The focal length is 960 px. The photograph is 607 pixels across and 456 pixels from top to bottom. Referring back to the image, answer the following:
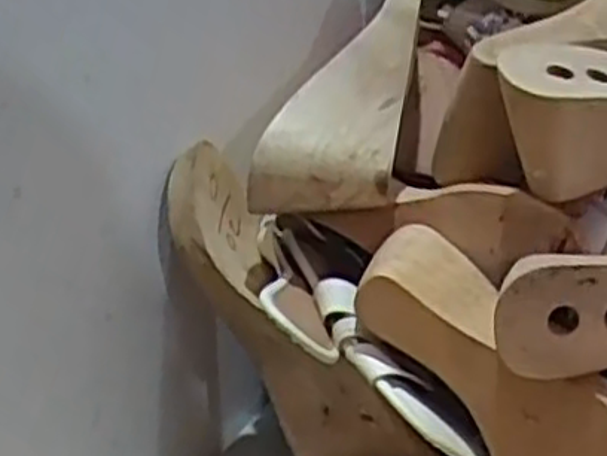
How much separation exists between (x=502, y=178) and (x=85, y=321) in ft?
0.895

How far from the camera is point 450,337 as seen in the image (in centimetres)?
50.0

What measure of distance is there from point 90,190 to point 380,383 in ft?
0.622

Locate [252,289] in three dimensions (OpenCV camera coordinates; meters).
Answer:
(-0.031, 0.038, 0.589)

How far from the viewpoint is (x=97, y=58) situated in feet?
2.742

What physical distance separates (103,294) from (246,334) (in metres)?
0.087

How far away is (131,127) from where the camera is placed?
0.869m

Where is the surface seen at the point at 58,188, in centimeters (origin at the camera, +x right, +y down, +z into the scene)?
(-12.9, -2.1, 51.1)

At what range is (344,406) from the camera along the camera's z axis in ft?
1.824

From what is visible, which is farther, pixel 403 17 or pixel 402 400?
pixel 403 17

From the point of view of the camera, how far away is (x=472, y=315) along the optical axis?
506 mm

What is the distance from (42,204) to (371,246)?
0.206 meters

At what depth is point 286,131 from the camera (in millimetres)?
554

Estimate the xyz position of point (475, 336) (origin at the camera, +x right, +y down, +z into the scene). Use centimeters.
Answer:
(9.0, 5.7, 49.7)

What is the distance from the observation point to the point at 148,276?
58.5 centimetres

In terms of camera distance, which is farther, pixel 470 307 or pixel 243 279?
pixel 243 279

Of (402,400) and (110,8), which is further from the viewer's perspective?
(110,8)

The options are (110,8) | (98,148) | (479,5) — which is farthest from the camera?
(110,8)

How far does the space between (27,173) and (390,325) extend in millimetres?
205

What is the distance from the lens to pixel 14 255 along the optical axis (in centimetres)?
50.4

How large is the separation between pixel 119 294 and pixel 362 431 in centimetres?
16.3

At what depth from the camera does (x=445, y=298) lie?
51.0cm

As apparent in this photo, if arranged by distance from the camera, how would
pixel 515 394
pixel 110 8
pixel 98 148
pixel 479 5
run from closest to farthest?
1. pixel 515 394
2. pixel 98 148
3. pixel 479 5
4. pixel 110 8
